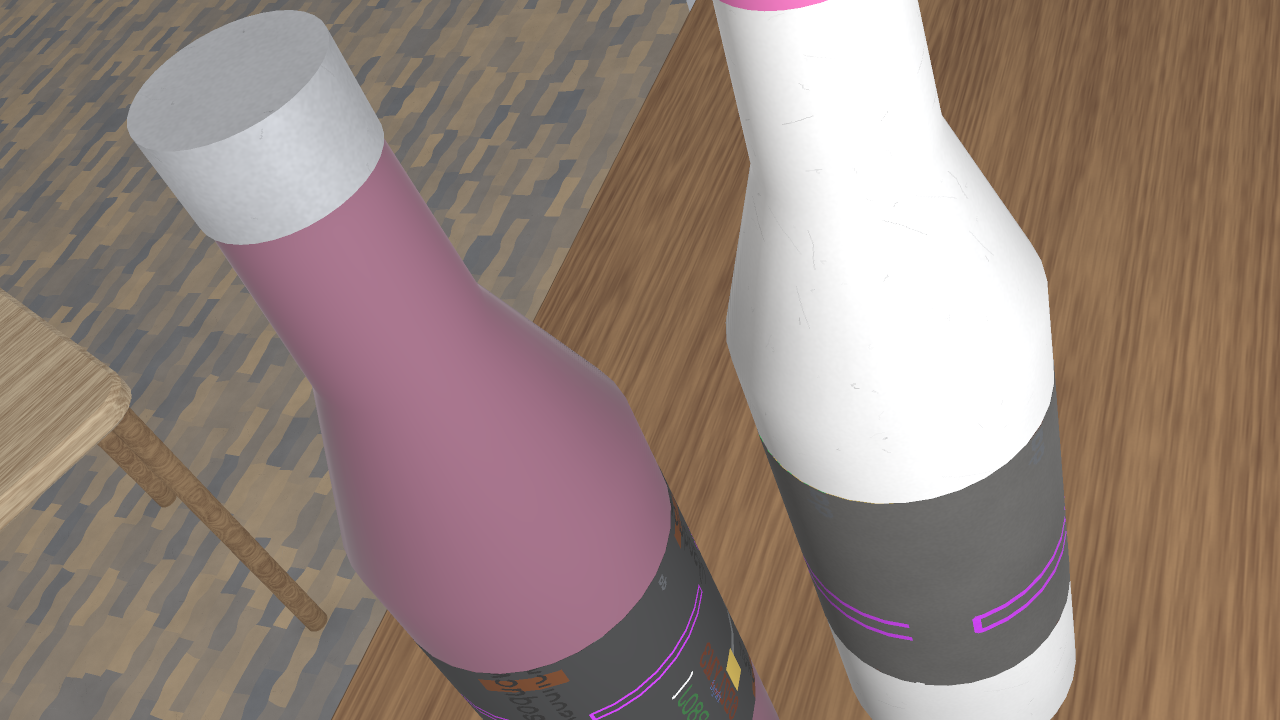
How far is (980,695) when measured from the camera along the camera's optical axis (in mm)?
287

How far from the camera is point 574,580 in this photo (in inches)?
8.54

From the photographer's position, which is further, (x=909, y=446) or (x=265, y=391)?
(x=265, y=391)

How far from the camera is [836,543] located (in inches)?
9.87

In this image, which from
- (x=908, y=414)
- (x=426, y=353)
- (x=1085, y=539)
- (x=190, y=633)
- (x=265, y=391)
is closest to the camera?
(x=426, y=353)

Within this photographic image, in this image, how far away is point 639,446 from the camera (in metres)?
0.229

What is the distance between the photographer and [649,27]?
7.302 feet

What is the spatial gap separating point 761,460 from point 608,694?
159mm

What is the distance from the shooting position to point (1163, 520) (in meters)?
0.338

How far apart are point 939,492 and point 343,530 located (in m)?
0.109

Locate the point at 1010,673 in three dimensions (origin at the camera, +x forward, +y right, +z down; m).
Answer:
(0.283, 0.085, 0.072)

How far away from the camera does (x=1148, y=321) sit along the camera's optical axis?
382 millimetres

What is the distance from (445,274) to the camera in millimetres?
191

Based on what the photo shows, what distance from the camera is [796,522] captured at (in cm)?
26.3

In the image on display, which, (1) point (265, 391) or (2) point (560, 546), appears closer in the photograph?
(2) point (560, 546)

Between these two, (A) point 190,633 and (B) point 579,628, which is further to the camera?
(A) point 190,633

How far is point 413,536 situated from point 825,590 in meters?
0.109

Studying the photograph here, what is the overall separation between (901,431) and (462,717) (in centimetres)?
20.0

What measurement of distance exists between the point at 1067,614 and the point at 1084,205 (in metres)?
0.178

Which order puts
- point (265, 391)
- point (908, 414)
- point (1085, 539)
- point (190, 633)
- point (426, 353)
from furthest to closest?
1. point (265, 391)
2. point (190, 633)
3. point (1085, 539)
4. point (908, 414)
5. point (426, 353)

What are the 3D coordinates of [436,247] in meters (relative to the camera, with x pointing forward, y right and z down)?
(0.189, -0.031, -0.017)

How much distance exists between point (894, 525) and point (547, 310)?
249 mm

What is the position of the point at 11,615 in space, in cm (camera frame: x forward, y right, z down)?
(172.9, -88.0, 35.8)
